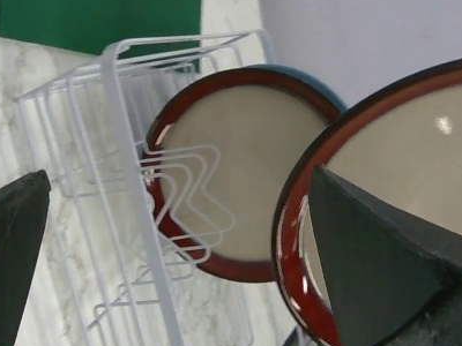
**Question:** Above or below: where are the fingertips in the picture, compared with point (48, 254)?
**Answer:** Above.

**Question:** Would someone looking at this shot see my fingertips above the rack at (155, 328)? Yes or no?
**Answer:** Yes.

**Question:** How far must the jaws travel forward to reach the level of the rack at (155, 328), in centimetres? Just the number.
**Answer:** 4.3

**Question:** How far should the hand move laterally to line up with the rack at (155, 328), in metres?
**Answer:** left 0.023

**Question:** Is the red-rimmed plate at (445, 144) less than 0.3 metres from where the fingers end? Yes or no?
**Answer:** Yes.

